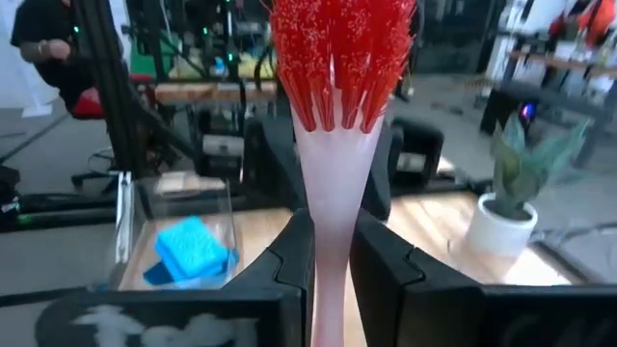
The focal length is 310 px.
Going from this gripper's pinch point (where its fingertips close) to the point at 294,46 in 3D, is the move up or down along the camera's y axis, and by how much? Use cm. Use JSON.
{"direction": "up", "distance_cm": 5.1}

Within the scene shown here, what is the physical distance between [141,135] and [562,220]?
2570mm

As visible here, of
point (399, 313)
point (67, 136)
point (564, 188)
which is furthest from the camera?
point (67, 136)

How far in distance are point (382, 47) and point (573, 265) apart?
64.7 cm

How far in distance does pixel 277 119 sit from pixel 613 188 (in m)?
3.375

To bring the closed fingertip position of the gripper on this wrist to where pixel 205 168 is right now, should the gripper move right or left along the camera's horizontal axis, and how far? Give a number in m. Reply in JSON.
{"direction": "left", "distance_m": 0.084}

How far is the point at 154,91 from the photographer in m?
1.499

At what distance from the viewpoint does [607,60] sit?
258.3 cm

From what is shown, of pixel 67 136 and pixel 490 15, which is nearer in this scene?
pixel 67 136

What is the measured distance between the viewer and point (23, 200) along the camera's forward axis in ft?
1.944

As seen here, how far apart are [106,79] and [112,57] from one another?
0.035m

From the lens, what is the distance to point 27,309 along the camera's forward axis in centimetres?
43.0

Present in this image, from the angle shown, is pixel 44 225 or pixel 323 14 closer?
pixel 323 14

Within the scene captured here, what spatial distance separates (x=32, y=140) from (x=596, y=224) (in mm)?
4625

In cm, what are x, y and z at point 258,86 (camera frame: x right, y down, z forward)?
(-23.8, -42.4, 156.2)

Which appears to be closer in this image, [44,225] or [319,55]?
[319,55]

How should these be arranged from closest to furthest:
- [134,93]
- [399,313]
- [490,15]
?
1. [399,313]
2. [134,93]
3. [490,15]

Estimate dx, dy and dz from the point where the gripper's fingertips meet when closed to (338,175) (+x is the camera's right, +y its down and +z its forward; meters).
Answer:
(-0.001, -0.017, -0.021)

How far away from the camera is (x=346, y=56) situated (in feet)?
0.260

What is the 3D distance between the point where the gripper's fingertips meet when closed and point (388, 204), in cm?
7.7

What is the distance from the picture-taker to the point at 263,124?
205mm

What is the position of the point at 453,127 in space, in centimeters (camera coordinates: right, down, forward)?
(170.3, -50.4, 361.4)

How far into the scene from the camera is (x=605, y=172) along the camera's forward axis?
107.91 inches

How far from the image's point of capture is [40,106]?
11.064 feet

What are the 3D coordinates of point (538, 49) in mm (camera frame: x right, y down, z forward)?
(2535, -1328, 3382)

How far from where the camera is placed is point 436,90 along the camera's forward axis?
200.25 inches

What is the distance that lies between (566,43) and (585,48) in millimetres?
200
